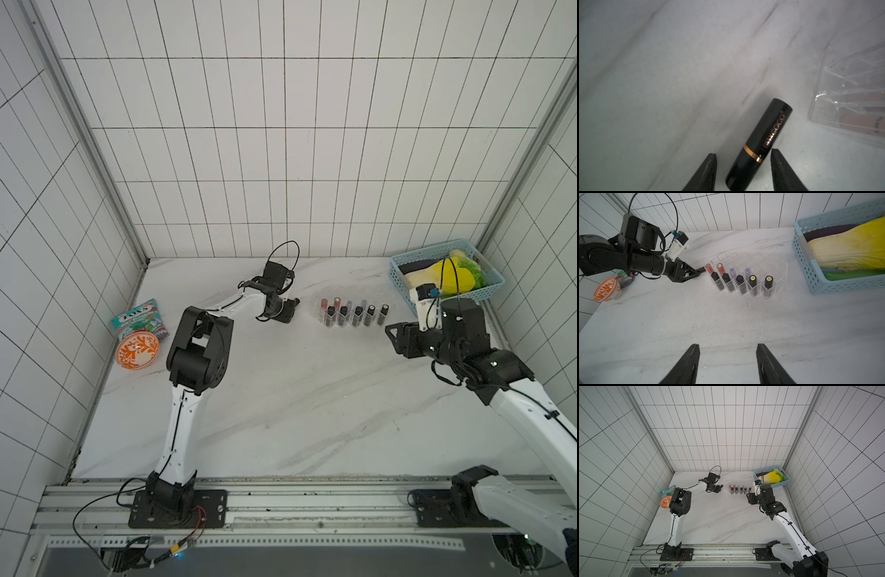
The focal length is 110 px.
Quick one: depth of the marble table located at (661, 82)?
(A) 16.7cm
(B) 28.6cm
(C) 9.8cm

(C)

From this vantage point, how far off is point (662, 152)?
(A) 18.1cm
(B) 35.4cm
(C) 9.3cm
(D) 69.1cm

(C)

The black lipstick located at (760, 140) and point (814, 123): which one is nearer to the camera?
(A) point (814, 123)
(B) the black lipstick located at (760, 140)

(B)

Give the depth of point (724, 131) relative to the camera.
(A) 22.8cm
(B) 10.0cm
(C) 34.5cm
(D) 15.1cm

(B)

If you measured straight from the black lipstick located at (760, 140) to the marble table located at (661, 82) with a ruler, what would you get?
(A) 5.9cm
(B) 10.0cm

(B)

What's the camera's distance to point (703, 126)?
(A) 9.8cm
(B) 6.7cm

(A)

